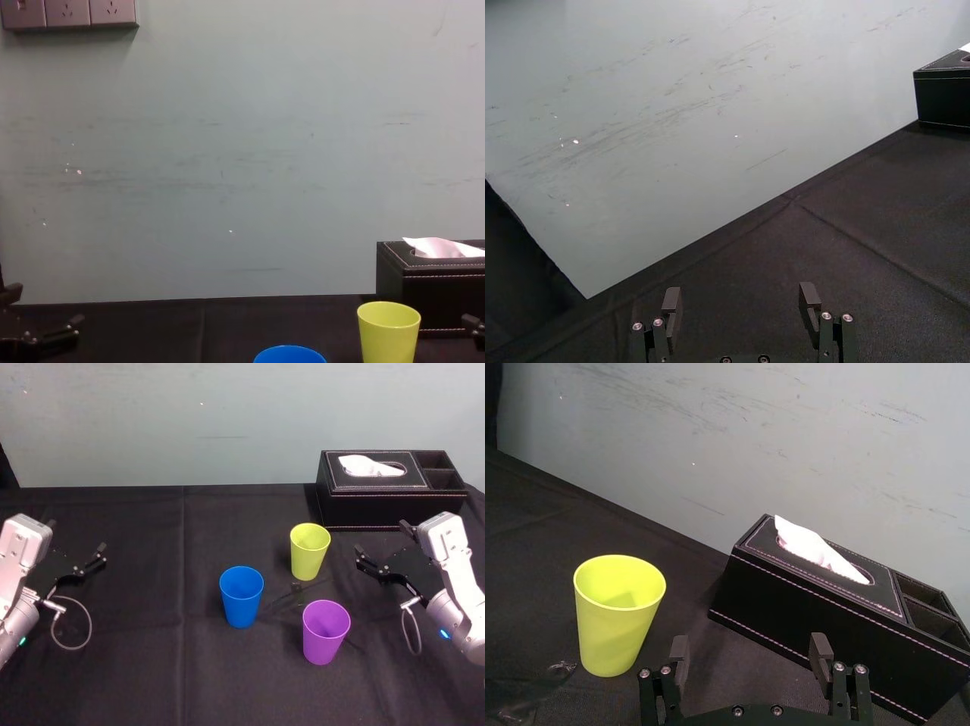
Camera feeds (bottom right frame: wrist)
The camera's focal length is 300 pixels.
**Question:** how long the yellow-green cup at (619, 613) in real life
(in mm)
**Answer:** 95 millimetres

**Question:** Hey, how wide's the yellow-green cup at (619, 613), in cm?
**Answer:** 5.5 centimetres

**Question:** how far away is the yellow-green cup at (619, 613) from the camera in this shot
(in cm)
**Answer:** 19.1 centimetres

